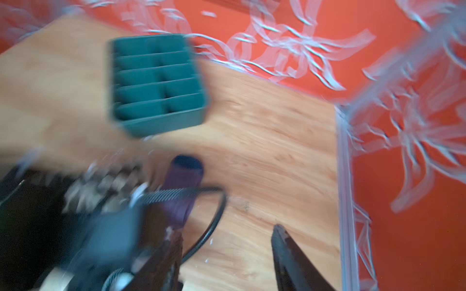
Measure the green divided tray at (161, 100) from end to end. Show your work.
Actual span ≈ 23.3 cm
Edges: (111, 88), (202, 82)
Span in the image = √((202 - 111)² + (88 - 82)²) = 91 px
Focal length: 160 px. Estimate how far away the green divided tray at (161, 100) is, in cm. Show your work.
Depth = focal length · actual span / span in the image = 160 · 23.3 / 91 = 41.0 cm
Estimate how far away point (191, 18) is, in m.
0.557
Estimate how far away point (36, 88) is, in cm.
47.7
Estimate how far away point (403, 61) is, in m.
0.450
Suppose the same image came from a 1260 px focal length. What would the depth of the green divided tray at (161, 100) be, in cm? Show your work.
Depth = focal length · actual span / span in the image = 1260 · 23.3 / 91 = 322.6 cm
